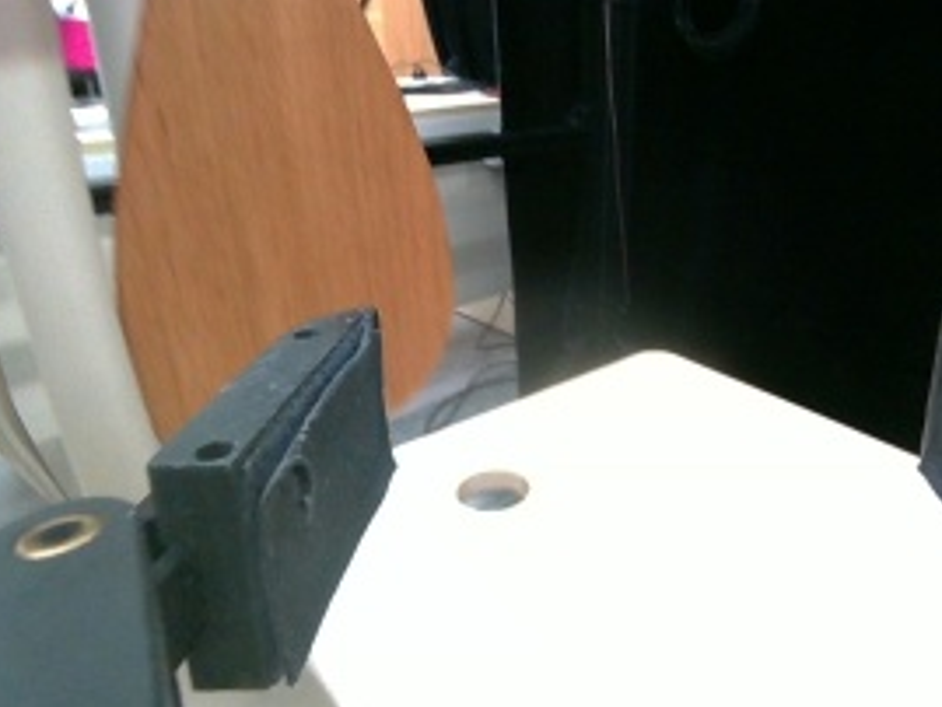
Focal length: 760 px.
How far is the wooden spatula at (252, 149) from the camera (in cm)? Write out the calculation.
True size ≈ 5.5 cm
Edge pixels: (125, 167), (410, 127)
Size in pixels = √((410 − 125)² + (167 − 127)²) = 288 px
Depth = focal length × true size / size in pixels = 760 × 5.5 / 288 = 14.5 cm
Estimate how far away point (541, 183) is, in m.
1.397
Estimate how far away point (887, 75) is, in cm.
114.7
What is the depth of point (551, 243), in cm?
146.1
